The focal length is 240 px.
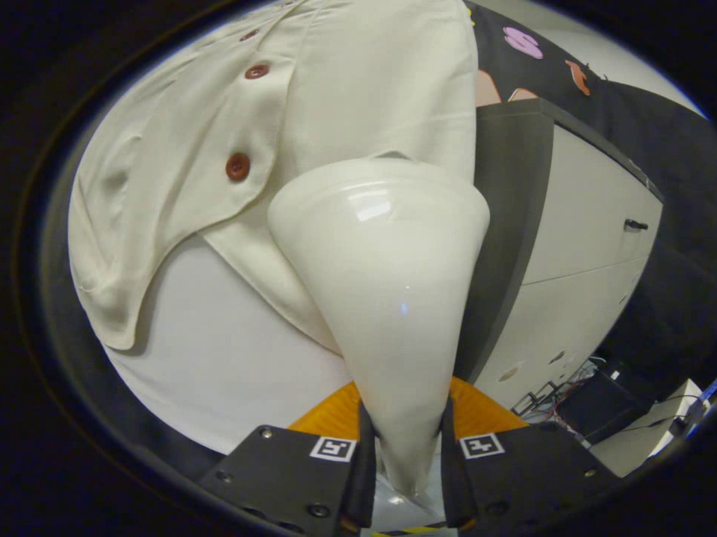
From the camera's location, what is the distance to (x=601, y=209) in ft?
0.458

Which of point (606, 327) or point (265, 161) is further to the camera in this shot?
point (606, 327)

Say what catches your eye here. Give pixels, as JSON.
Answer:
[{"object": "garment steamer", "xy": [382, 283]}, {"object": "hanging shirt", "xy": [344, 89]}]

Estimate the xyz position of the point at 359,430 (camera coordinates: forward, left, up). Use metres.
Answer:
(0.082, 0.004, -0.078)

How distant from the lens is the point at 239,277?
129mm

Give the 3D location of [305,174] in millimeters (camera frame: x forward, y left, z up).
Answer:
(115, 29, 54)

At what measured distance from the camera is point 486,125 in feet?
0.442

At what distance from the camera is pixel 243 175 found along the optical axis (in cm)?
10.6

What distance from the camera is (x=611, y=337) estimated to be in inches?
30.36

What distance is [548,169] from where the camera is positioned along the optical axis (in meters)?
0.111

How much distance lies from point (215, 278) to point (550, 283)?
10.18 inches

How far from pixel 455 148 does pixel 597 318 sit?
0.447 metres

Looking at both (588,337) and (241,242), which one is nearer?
(241,242)

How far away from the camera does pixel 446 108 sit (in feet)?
0.367

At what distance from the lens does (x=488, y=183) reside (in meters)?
0.150

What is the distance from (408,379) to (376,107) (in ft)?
0.523

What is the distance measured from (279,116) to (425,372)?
16.3 centimetres

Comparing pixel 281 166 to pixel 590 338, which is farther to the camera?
pixel 590 338
